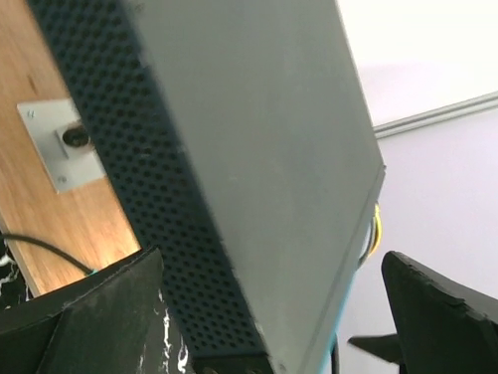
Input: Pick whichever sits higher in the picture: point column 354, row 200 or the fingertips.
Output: point column 354, row 200
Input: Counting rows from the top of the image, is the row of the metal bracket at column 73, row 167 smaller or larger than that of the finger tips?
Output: smaller
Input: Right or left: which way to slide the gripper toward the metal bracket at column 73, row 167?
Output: left
